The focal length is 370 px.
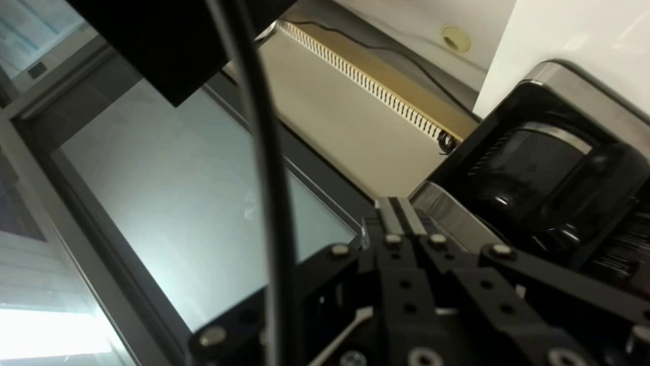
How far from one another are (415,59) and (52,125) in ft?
3.418

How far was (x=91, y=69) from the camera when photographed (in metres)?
1.100

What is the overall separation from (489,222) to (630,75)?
0.735 ft

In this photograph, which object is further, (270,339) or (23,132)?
(23,132)

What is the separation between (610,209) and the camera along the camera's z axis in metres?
0.362

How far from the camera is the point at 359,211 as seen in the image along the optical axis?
0.768m

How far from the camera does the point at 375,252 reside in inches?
4.86

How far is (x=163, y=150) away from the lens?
105.2cm

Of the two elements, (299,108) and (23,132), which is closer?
(299,108)

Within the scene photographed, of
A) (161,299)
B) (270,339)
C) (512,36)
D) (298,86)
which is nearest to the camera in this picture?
(270,339)

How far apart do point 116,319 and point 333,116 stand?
63.5cm

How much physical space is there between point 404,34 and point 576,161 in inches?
22.49

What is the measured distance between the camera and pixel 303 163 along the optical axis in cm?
84.0

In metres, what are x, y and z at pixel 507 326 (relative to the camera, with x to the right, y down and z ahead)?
(0.041, 0.032, 0.084)

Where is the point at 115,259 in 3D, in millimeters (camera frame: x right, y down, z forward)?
(-474, 169, 841)

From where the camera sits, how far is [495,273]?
0.105 meters

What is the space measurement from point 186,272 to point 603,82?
0.887 m

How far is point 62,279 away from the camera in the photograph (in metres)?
0.866

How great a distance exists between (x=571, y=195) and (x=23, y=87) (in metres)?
1.424

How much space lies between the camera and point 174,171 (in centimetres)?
102.1

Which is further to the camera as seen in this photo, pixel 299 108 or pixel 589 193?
pixel 299 108

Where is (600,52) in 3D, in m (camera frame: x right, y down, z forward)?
(0.314, -0.152, 0.427)

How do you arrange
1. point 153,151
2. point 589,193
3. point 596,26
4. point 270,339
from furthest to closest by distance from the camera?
point 153,151
point 596,26
point 589,193
point 270,339
